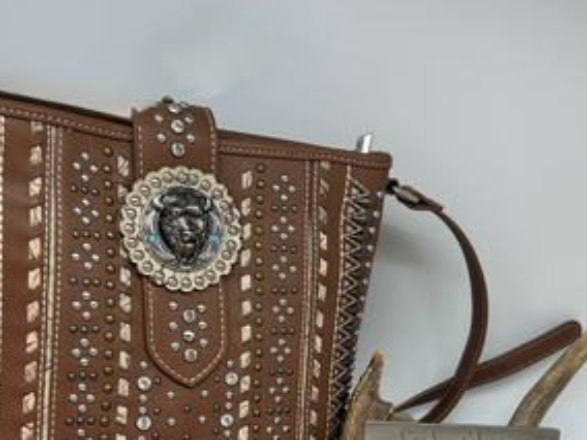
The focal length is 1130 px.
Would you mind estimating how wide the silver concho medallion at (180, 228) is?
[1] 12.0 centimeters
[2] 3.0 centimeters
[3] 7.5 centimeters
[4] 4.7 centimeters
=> 3
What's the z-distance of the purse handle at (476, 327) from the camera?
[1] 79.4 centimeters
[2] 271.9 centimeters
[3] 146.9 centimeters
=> 1
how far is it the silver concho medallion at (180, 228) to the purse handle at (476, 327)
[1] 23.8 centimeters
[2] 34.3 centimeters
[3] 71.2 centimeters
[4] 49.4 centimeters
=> 1
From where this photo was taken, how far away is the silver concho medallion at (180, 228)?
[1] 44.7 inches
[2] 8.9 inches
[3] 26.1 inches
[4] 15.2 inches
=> 3
